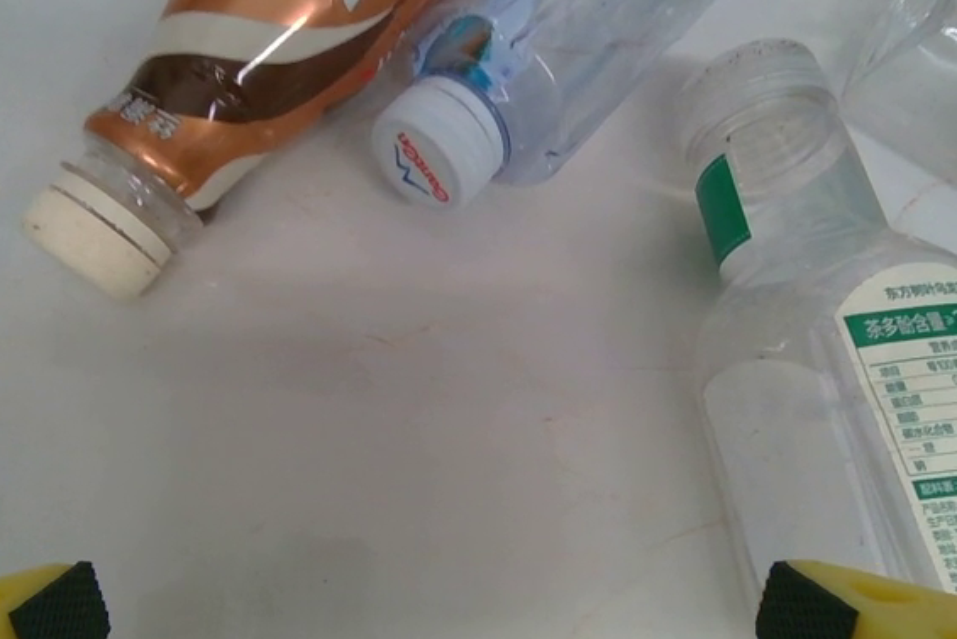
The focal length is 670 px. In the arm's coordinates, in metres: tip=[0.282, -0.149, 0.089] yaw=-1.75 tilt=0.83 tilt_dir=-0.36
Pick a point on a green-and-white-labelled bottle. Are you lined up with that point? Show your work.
Green-and-white-labelled bottle: at (822, 400)
Spot straight below the gripper: (371, 598)
Offset right in the image ≈ 0.090 m
Offset up in the image ≈ 0.038 m
Image right, in the arm's axes = (cos(yaw), sin(yaw)) = (cos(-1.75), sin(-1.75)) = (-0.178, -0.984)
Image up, in the arm's axes = (-sin(yaw), cos(yaw)) = (0.984, -0.178)
Move = offset right * image right + offset up * image up = 0.090 * (-0.178, -0.984) + 0.038 * (0.984, -0.178) = (0.021, -0.095) m
New position = tip + move = (0.282, -0.149) + (0.021, -0.095) = (0.303, -0.244) m
Length of the move = sqrt(0.021^2 + (-0.095)^2) = 0.097 m
Lined up (within 0.02 m)? 0.097 >= 0.02, so no
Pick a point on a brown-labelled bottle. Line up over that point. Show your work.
Brown-labelled bottle: at (263, 27)
Spot straight below the gripper: (371, 598)
Offset right in the image ≈ -0.033 m
Offset up in the image ≈ 0.125 m
Image right, in the arm's axes = (cos(yaw), sin(yaw)) = (cos(-1.75), sin(-1.75)) = (-0.178, -0.984)
Image up, in the arm's axes = (-sin(yaw), cos(yaw)) = (0.984, -0.178)
Move = offset right * image right + offset up * image up = -0.033 * (-0.178, -0.984) + 0.125 * (0.984, -0.178) = (0.129, 0.010) m
New position = tip + move = (0.282, -0.149) + (0.129, 0.010) = (0.411, -0.139) m
Length of the move = sqrt(0.129^2 + 0.010^2) = 0.129 m
Lined up already (within 0.02 m)? 0.129 >= 0.02, so no
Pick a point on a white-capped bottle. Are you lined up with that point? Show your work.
White-capped bottle: at (583, 44)
Spot straight below the gripper: (371, 598)
Offset right in the image ≈ 0.048 m
Offset up in the image ≈ 0.134 m
Image right, in the arm's axes = (cos(yaw), sin(yaw)) = (cos(-1.75), sin(-1.75)) = (-0.178, -0.984)
Image up, in the arm's axes = (-sin(yaw), cos(yaw)) = (0.984, -0.178)
Move = offset right * image right + offset up * image up = 0.048 * (-0.178, -0.984) + 0.134 * (0.984, -0.178) = (0.123, -0.071) m
New position = tip + move = (0.282, -0.149) + (0.123, -0.071) = (0.405, -0.220) m
Length of the move = sqrt(0.123^2 + (-0.071)^2) = 0.142 m
Lined up (within 0.02 m)? 0.142 >= 0.02, so no
